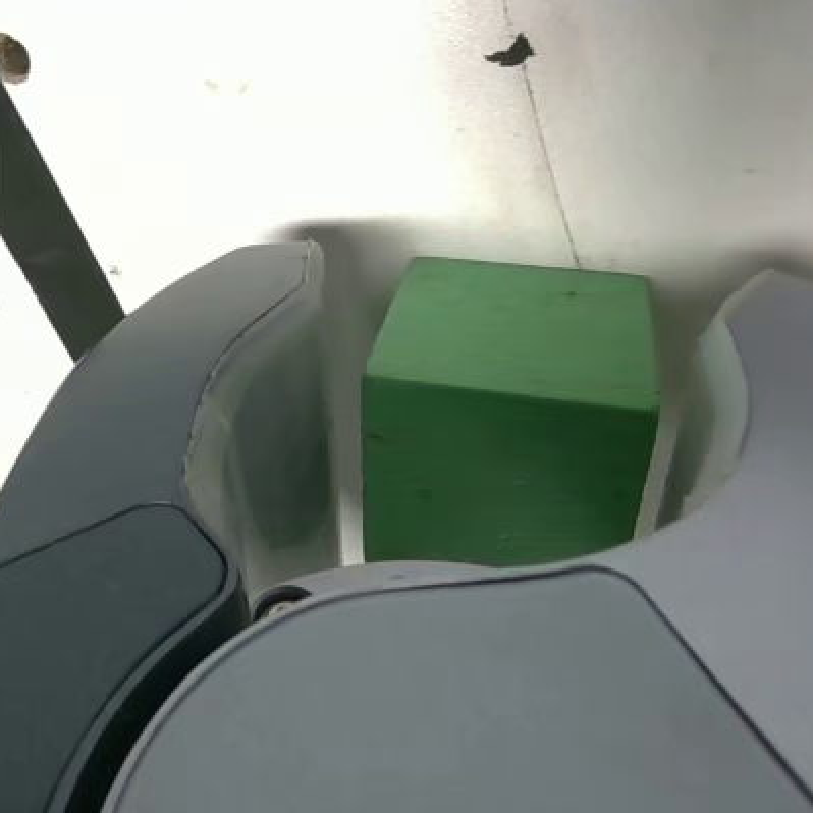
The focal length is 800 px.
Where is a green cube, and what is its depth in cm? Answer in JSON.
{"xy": [510, 380], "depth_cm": 11.0}
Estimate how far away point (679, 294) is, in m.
0.134
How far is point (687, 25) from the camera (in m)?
0.113
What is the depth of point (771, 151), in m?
0.119
